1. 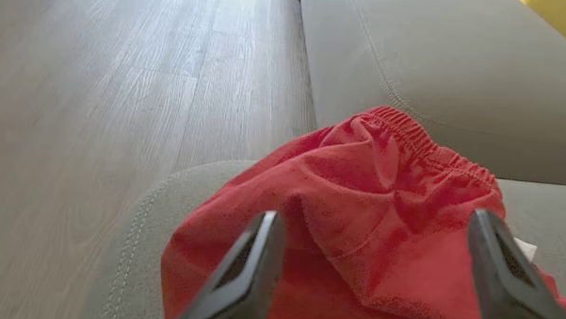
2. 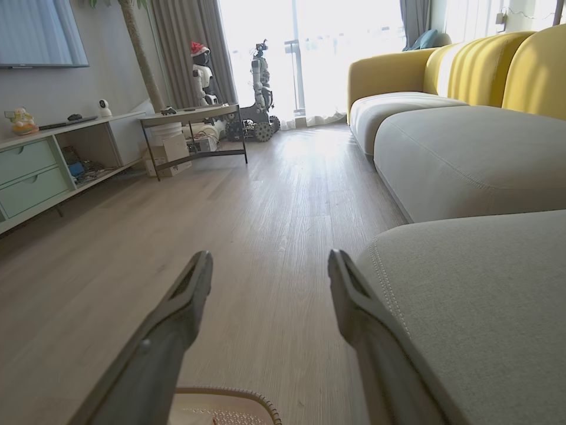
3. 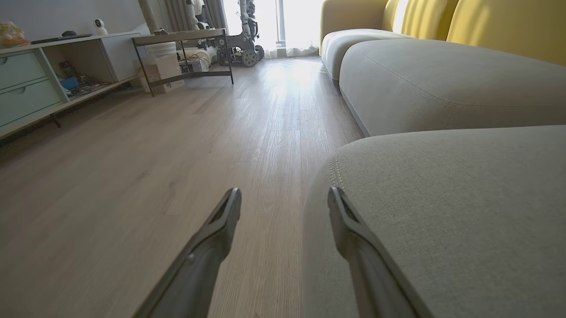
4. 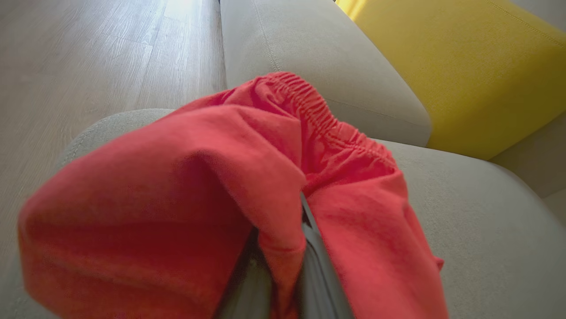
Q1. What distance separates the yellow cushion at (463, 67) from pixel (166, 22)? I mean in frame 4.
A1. The distance is about 48.9 in.

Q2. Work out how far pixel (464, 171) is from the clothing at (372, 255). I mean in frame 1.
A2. It comes to 2.8 in.

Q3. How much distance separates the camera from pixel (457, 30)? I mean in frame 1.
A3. Roughly 31.5 in.

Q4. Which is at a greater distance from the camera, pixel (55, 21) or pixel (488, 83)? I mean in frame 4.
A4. Pixel (55, 21) is further away.

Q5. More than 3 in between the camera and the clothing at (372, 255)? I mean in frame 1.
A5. Yes

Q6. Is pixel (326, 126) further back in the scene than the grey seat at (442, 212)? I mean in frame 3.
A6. Yes

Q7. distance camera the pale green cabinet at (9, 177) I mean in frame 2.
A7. Close to 52.9 in.

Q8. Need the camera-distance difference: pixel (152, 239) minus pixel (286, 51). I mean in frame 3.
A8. Around -112.4 in, I think.

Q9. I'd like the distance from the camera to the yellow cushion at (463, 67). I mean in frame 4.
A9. Approximately 24.7 in.

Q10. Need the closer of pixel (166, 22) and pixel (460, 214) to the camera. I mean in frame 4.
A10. The nearer one is pixel (460, 214).

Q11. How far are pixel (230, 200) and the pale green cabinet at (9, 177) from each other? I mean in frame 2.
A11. Around 43.4 in, point to point.

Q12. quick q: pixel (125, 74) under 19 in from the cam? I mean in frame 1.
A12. No

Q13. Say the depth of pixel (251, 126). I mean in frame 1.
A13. Pixel (251, 126) sits about 43.9 in away.

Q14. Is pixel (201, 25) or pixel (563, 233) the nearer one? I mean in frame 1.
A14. I'd say pixel (563, 233).

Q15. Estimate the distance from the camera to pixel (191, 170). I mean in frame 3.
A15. Around 36.6 in.

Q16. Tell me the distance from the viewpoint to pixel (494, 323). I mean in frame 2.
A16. Around 11.2 in.

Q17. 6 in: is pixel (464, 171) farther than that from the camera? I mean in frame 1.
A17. Yes

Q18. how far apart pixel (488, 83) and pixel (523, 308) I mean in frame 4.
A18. Just about 22.3 in.

